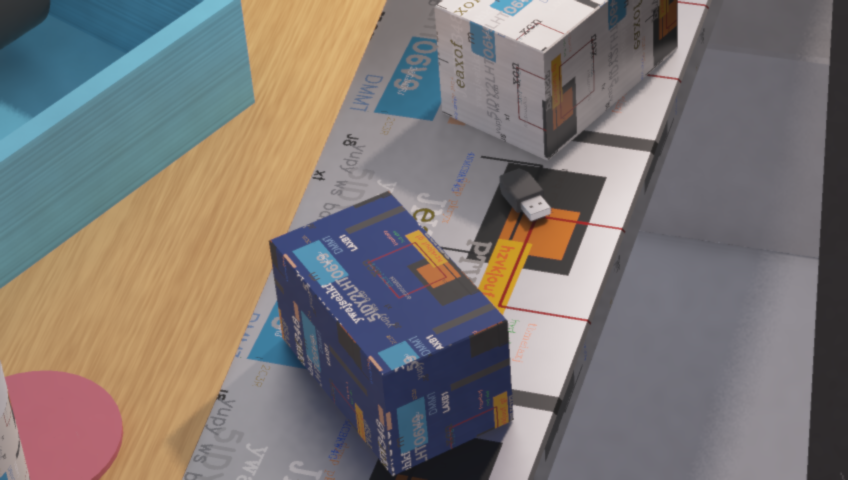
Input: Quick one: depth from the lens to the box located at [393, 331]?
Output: I'd say 3.8 feet.
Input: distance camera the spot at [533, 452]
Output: Its depth is about 3.9 feet.
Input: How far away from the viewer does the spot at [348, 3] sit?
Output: It's roughly 4.8 feet from the lens.
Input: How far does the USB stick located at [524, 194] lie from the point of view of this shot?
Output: Maybe 4.3 feet.
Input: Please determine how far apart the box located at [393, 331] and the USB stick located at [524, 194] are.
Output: Looks like 0.6 feet.
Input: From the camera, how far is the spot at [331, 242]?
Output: That's 4.0 feet.
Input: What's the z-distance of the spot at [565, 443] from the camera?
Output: The depth is 7.6 feet.
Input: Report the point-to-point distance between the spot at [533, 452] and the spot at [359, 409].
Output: About 0.3 feet.
